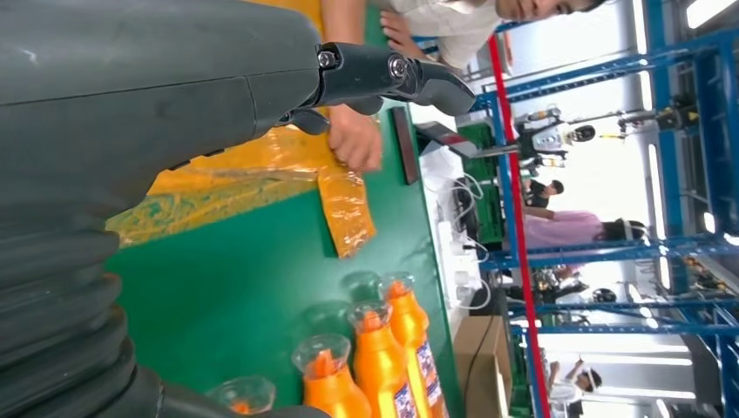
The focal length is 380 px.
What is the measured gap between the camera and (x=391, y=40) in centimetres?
79.0
